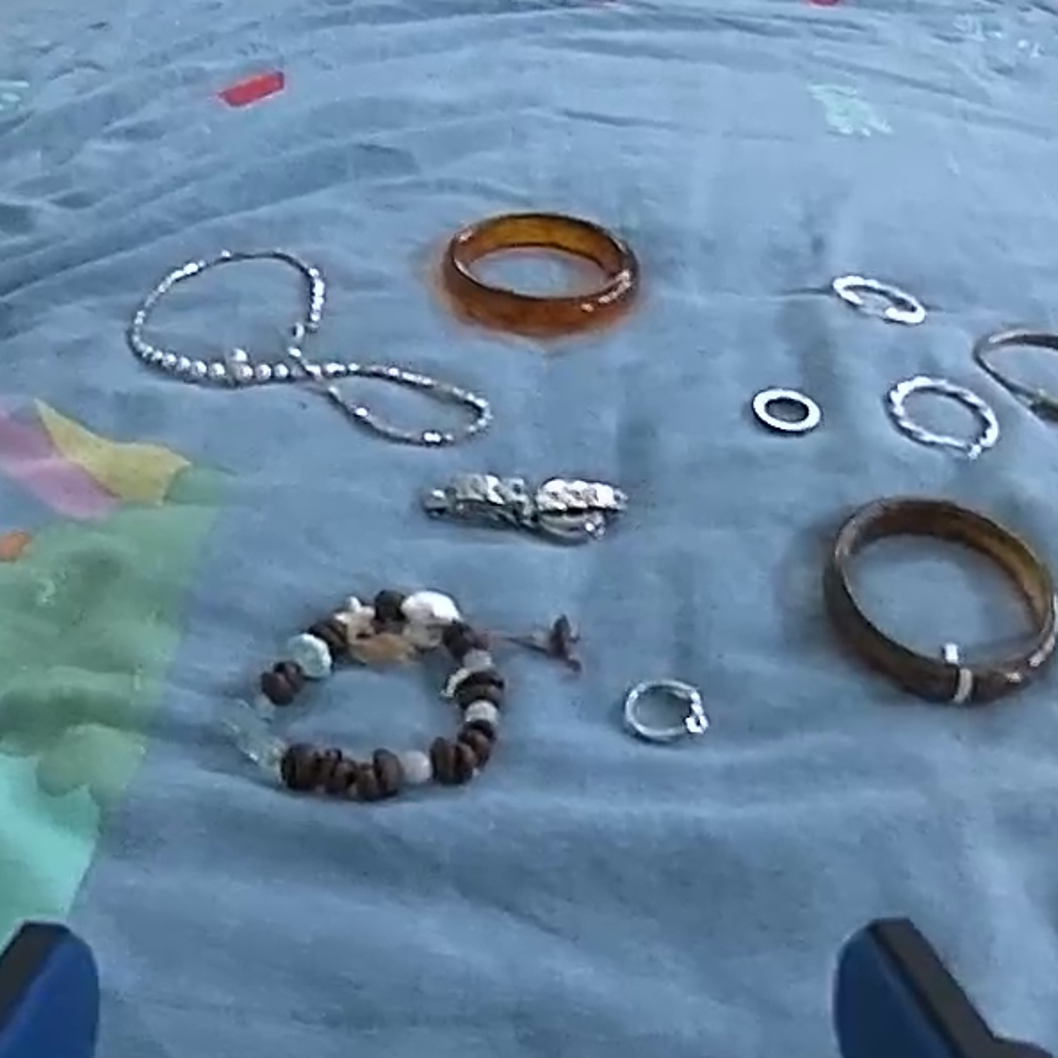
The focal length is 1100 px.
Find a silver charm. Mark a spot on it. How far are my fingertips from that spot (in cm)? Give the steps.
Where the fingertips would meet: pixel (467, 921), depth: about 13.1 cm
Silver charm: pixel (547, 508), depth: about 32.4 cm
Forward = object depth - fingertip depth = 32.4 - 13.1 = 19.3 cm
Right of the fingertips: about 2.4 cm
Down from the fingertips: about -7.3 cm
Total distance = sqrt(forward^2 + right^2 + down^2) = sqrt(19.3^2 + 2.4^2 + (-7.3)^2) = 20.8 cm
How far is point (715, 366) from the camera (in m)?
0.37
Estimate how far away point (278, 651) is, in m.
0.28
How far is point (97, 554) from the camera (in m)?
0.30
